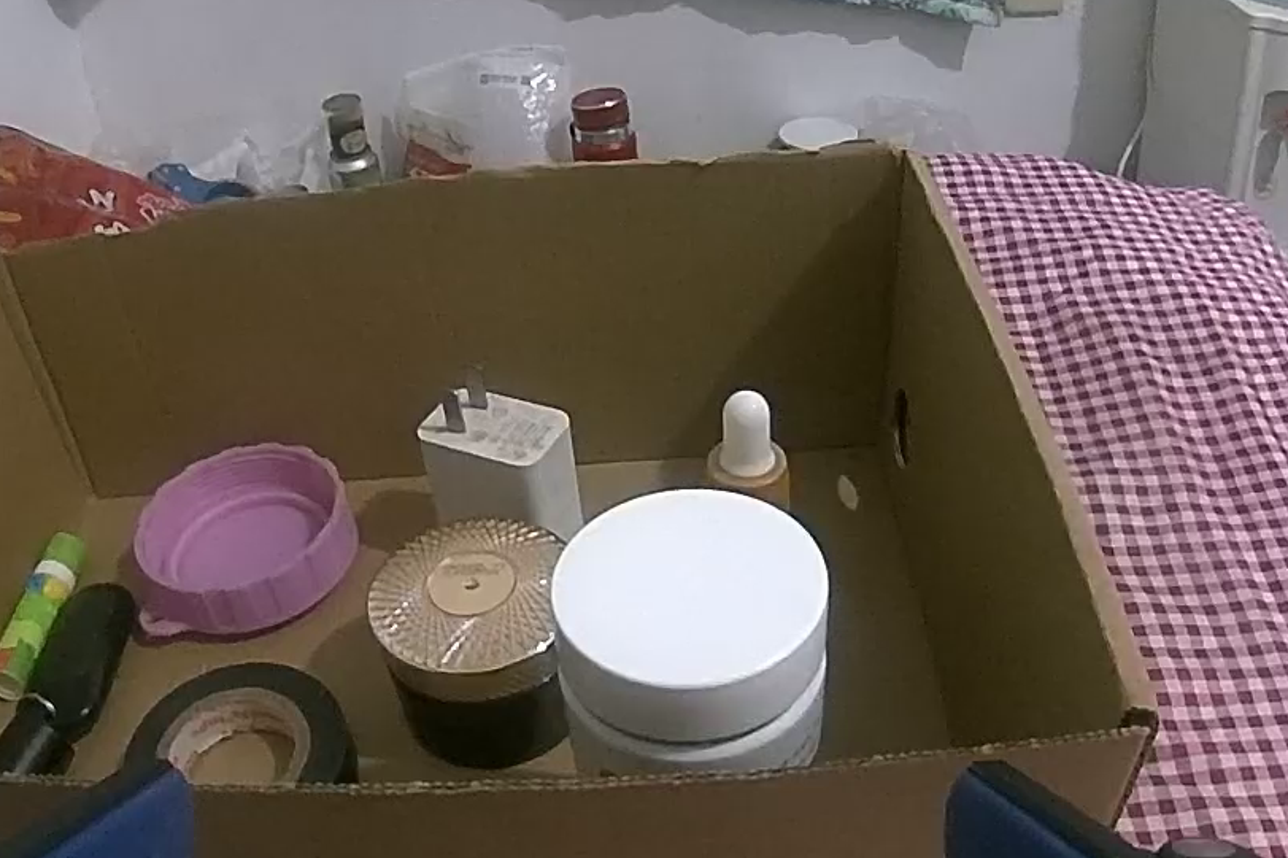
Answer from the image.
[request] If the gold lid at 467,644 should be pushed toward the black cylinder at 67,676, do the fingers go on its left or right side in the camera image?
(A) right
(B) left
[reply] A
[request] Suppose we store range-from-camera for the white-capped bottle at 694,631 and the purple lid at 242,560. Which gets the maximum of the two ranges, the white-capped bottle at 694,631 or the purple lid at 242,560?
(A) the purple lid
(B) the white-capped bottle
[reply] A
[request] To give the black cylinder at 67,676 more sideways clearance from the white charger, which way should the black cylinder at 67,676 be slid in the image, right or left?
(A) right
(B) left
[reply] B
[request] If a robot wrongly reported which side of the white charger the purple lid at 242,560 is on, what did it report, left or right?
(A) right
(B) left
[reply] A
